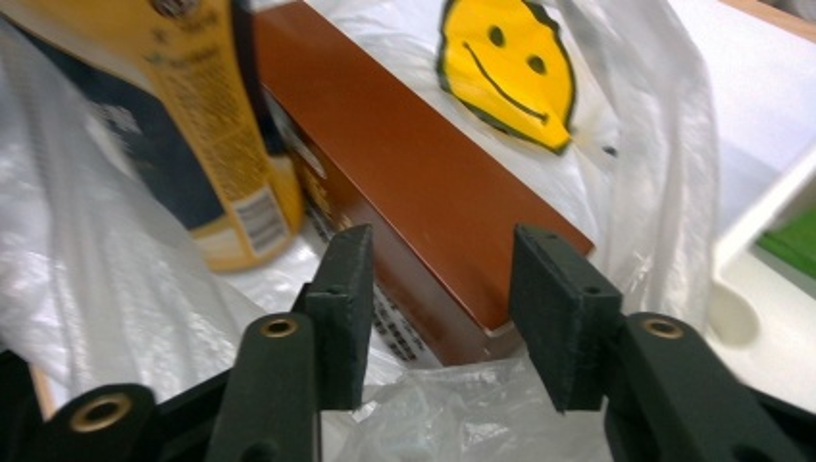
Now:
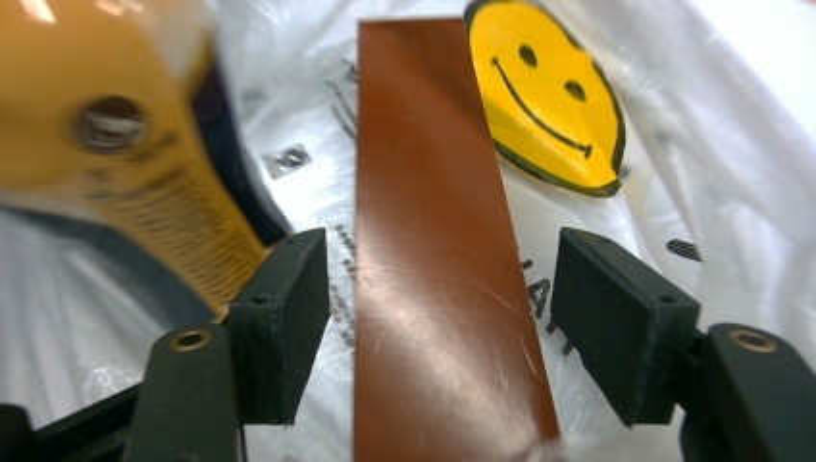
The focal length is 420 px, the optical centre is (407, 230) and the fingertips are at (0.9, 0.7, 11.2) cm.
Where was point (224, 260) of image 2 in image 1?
[237, 155]
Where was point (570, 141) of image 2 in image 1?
[530, 111]
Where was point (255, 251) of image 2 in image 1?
[261, 154]
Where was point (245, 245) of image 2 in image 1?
[254, 145]
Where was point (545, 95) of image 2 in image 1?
[510, 71]
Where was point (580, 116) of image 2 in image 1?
[539, 88]
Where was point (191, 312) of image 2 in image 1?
[203, 207]
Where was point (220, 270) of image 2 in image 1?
[232, 163]
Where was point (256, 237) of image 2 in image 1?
[262, 141]
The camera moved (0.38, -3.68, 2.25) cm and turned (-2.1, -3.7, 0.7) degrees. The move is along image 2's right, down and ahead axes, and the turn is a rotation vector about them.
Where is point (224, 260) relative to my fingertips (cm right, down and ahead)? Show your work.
In image 1: (237, 155)
Lens distortion: small
Corrected for the turn = (237, 155) rotated by (2.1, 3.7, -0.7) degrees = (266, 143)
Parallax in y = 143 - 260 = -117 px
Pixels from centre = 143 - 230 = -87 px
Depth = (focal length * move down - pixels from centre * move ahead) / parallax = (420 * (-3.68) - (-87) * 2.25) / (-117) = (-1545.6 - (-195.75)) / (-117) = -1349.85 / (-117) = 11.5 cm
Right of the camera = (x - centre x) * depth / focal length = (224 - 407) * 11.5 / 420 = -5.0 cm
Down from the camera = (y - centre y) * depth / focal length = (260 - 230) * 11.5 / 420 = 0.8 cm
Offset = (right, down, depth) - fingertips = (-5.0, 0.8, 11.5) - (0.9, 0.7, 11.2) = (-5.9, 0.1, 0.3) cm
If I closed now, would that point be between the fingertips? no
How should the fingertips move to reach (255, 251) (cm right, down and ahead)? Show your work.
In image 1: (261, 154)
Lens distortion: small
Corrected for the turn = (261, 154) rotated by (2.1, 3.7, -0.7) degrees = (289, 141)
Parallax in y = 141 - 251 = -110 px
Pixels from centre = 141 - 230 = -89 px
Depth = (focal length * move down - pixels from centre * move ahead) / parallax = (420 * (-3.68) - (-89) * 2.25) / (-110) = (-1545.6 - (-200.25)) / (-110) = -1345.35 / (-110) = 12.2 cm
Right of the camera = (x - centre x) * depth / focal length = (255 - 407) * 12.2 / 420 = -4.4 cm
Down from the camera = (y - centre y) * depth / focal length = (251 - 230) * 12.2 / 420 = 0.6 cm
Offset = (right, down, depth) - fingertips = (-4.4, 0.6, 12.2) - (0.9, 0.7, 11.2) = (-5.3, -0.1, 1.0) cm
If I closed now, would that point be between the fingertips? no
